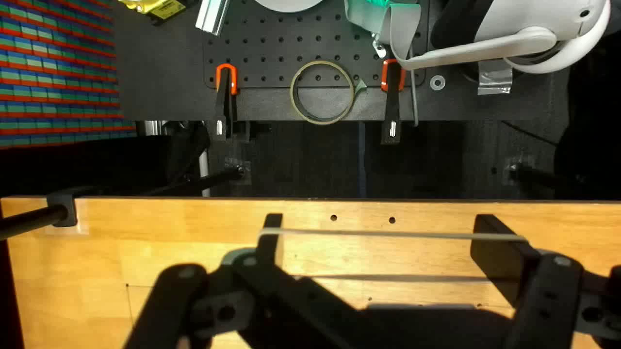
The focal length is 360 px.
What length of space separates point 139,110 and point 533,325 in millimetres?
666

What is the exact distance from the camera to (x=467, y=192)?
130.6cm

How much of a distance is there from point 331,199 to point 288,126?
92.4 cm

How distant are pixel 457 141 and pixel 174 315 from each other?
1.32 m

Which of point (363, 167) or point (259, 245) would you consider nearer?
point (259, 245)

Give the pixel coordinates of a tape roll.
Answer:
(320,121)

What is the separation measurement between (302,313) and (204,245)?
18.95 inches

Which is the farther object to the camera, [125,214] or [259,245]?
[125,214]

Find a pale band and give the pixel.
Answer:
(378,234)

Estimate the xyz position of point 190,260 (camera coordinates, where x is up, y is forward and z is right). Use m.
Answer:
(-0.128, 0.543, -0.185)

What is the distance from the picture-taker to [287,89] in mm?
569

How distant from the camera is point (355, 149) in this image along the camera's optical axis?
134.9 centimetres

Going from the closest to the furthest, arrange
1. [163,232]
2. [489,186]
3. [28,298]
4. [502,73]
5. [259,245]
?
1. [259,245]
2. [502,73]
3. [163,232]
4. [28,298]
5. [489,186]

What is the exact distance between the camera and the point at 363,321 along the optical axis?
0.269 feet

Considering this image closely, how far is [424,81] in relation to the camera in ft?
1.73

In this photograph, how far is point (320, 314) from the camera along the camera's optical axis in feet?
0.28

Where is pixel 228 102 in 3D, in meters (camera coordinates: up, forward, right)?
(0.120, 0.575, -0.135)

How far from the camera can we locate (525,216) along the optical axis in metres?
0.44

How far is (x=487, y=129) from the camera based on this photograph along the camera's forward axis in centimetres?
125.5

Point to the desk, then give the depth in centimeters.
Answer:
(170,226), 53.7 centimeters
